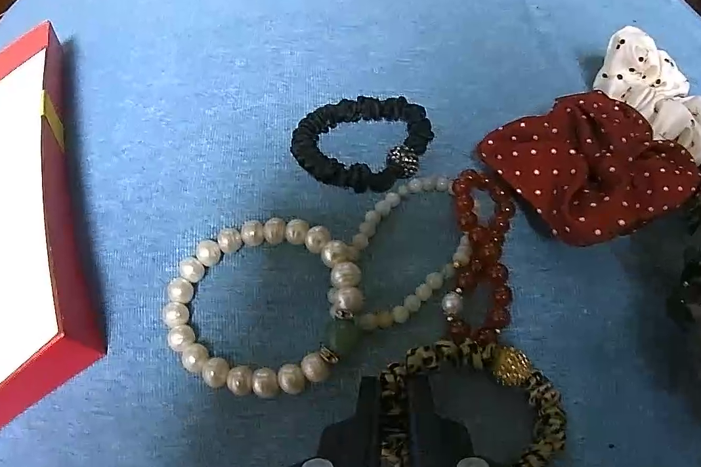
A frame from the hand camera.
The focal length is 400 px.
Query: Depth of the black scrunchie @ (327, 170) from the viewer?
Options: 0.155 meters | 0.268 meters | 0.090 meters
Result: 0.155 meters
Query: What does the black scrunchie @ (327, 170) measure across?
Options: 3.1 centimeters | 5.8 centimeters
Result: 5.8 centimeters
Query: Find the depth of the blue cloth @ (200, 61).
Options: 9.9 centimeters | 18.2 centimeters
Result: 18.2 centimeters
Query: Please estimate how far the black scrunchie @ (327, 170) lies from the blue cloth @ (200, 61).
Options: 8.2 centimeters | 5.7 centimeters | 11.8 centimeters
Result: 11.8 centimeters
